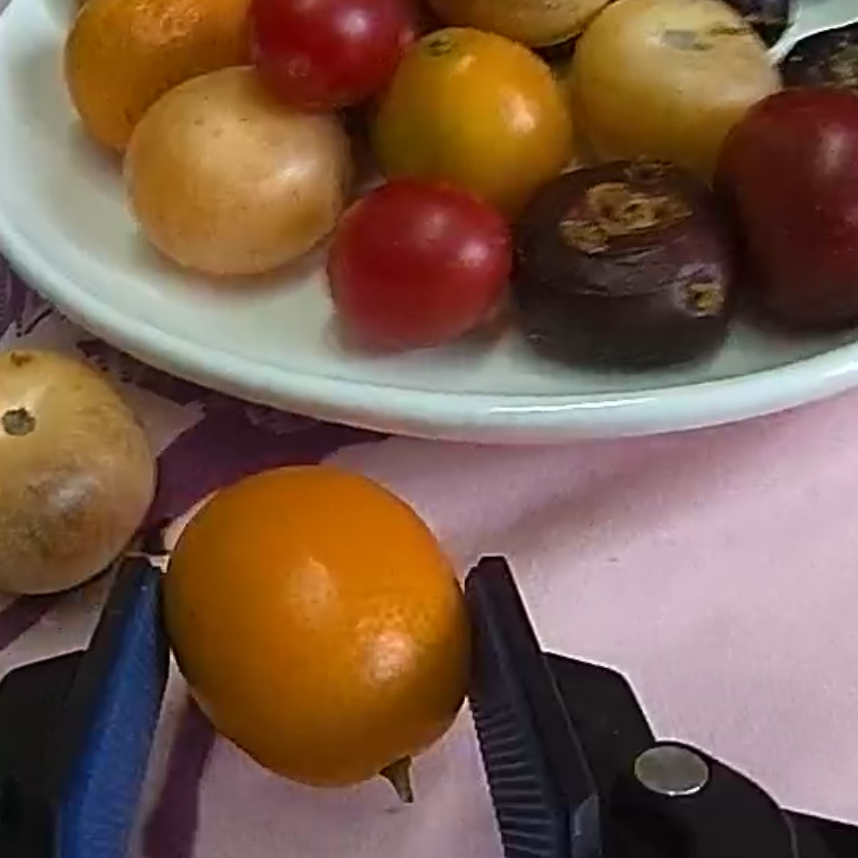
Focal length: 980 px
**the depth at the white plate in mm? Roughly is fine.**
About 198 mm.

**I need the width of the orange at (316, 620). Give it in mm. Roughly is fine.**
About 35 mm.

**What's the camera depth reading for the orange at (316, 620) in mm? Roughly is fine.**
About 107 mm.

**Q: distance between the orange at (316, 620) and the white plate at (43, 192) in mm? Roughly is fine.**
About 124 mm.

